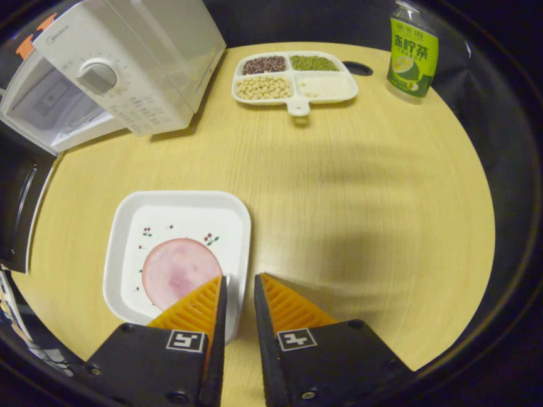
**Question:** Looking at this photo, what's the depth of the surface at column 164, row 110?
A. 94 mm
B. 274 mm
C. 161 mm
**Answer:** C

**Question:** Could you estimate how much farther the surface at column 204, row 116 is from the camera than the surface at column 303, row 216?
A. 33 mm
B. 57 mm
**Answer:** B

**Question:** Depth estimate for the surface at column 182, row 283, please.
A. 146 mm
B. 87 mm
C. 31 mm
D. 52 mm
**Answer:** A

**Question:** Determine the distance from the surface at column 204, row 116 to the surface at column 155, row 284.
A. 110 mm
B. 54 mm
C. 223 mm
D. 452 mm
**Answer:** C

**Question:** Estimate the distance between the camera and the surface at column 255, row 237.
A. 160 mm
B. 114 mm
**Answer:** A

**Question:** If you measured straight from the surface at column 303, row 216 to the surface at column 255, row 237 with a ruler, what would you get?
A. 44 mm
B. 23 mm
**Answer:** A

**Question:** 300 mm — is the surface at column 155, row 284 closer than that to the camera?
A. Yes
B. No
**Answer:** A

**Question:** How far off is the surface at column 160, row 86 from whoever took this picture?
A. 96 mm
B. 134 mm
**Answer:** B

